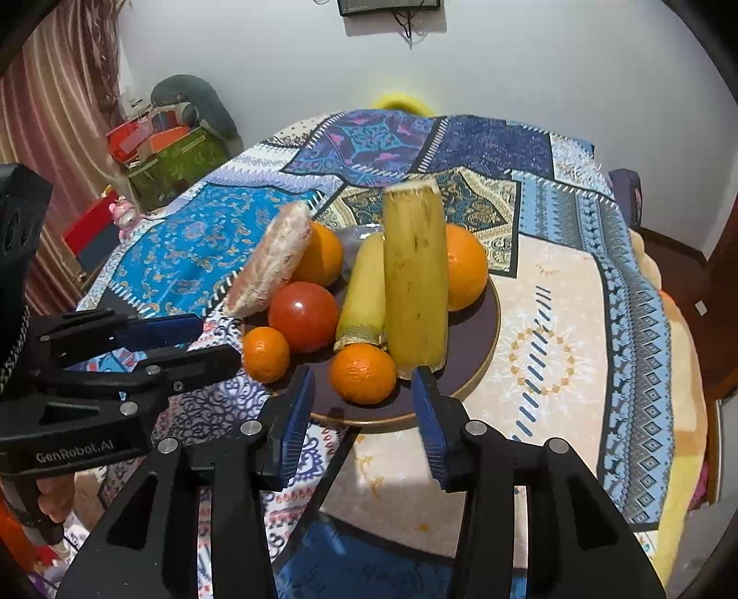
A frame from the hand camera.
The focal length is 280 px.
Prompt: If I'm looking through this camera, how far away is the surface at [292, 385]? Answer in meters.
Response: It's about 0.102 meters away.

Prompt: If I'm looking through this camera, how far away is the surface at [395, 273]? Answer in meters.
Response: It's about 0.148 meters away.

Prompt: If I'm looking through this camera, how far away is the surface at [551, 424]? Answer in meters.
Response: It's about 0.145 meters away.

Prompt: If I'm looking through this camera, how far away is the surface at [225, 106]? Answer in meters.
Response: It's about 1.146 meters away.

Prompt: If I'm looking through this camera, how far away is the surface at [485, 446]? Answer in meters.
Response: It's about 0.066 meters away.

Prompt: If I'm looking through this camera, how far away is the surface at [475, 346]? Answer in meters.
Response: It's about 0.175 meters away.

